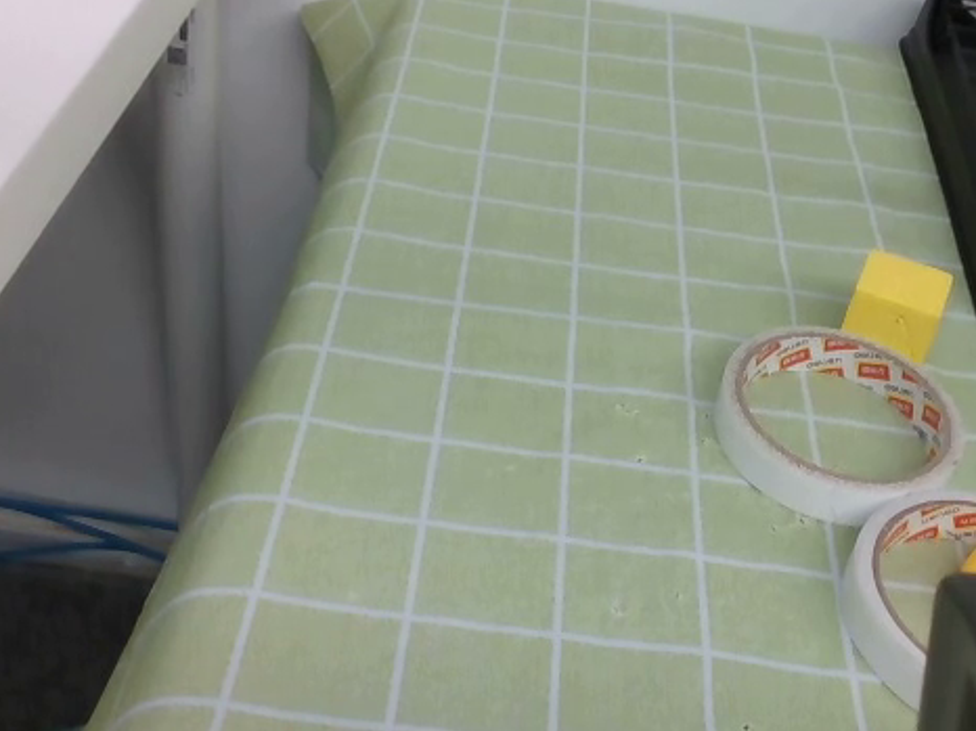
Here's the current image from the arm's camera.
Question: How far is the tape roll at 826,495 from me, looking through this camera?
Answer: 18.0 inches

Question: Is the tape roll at 826,495 small enough across to fit a 8 inches opening? Return a boolean.
Answer: true

